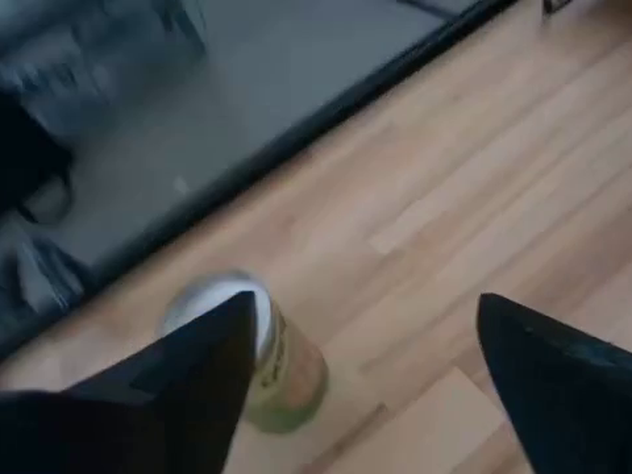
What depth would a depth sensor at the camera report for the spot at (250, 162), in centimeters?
42

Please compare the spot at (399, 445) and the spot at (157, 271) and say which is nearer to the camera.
spot at (399, 445)

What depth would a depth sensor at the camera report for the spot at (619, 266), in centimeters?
27

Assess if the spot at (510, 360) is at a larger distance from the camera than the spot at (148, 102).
no

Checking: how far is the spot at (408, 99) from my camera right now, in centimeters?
43

